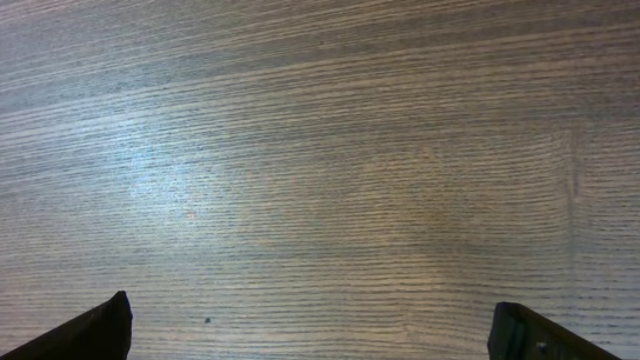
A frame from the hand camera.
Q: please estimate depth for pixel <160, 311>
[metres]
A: 0.220 m.
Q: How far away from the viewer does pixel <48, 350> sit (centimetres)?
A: 6.5 cm.
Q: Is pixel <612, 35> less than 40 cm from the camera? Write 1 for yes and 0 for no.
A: 1
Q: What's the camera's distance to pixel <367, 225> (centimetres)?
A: 19.2 cm.
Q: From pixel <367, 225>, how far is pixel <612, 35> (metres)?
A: 0.137 m.
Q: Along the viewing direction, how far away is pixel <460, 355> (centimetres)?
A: 18.6 cm.
